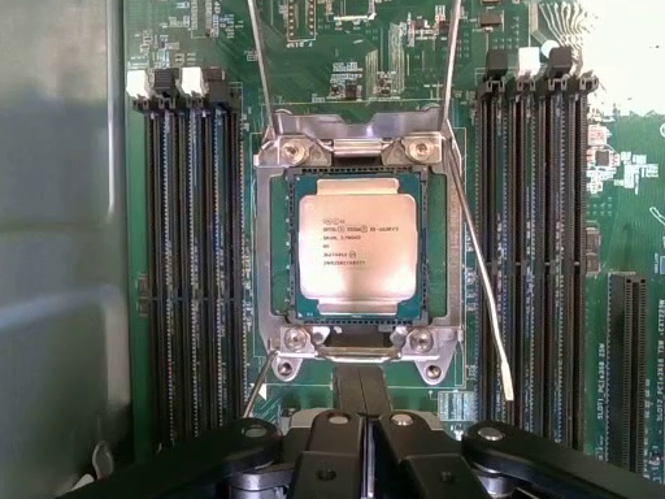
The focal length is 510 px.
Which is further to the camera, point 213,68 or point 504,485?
point 213,68

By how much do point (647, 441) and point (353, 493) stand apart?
0.16 meters

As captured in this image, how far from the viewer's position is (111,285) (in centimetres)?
19.2

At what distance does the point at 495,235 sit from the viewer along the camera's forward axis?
186mm

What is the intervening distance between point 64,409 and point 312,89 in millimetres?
142

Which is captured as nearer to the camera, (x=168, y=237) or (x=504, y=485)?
(x=504, y=485)

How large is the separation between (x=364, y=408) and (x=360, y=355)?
65 mm

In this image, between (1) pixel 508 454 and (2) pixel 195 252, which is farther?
(2) pixel 195 252

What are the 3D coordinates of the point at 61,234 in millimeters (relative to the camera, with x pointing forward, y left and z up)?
(160, 87, 5)

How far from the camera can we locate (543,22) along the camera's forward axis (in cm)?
18.3

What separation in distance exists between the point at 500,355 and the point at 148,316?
0.13 meters

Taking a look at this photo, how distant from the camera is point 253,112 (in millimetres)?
192

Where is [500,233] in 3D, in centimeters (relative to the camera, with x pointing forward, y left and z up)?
(18.6, -6.0, 0.6)

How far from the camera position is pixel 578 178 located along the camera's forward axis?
183 mm

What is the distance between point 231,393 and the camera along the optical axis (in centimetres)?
19.9

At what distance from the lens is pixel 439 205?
18.6cm

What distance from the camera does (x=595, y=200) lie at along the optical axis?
0.19 meters

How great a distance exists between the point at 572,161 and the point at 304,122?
3.79 inches

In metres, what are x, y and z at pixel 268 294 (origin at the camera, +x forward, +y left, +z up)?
(0.194, 0.024, -0.017)

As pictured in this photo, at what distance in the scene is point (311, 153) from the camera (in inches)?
7.35

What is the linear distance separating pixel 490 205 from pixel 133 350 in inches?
5.83
